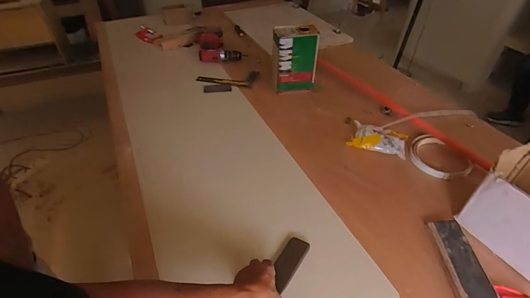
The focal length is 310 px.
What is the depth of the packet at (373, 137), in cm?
98.3
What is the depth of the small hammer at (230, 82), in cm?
131.6
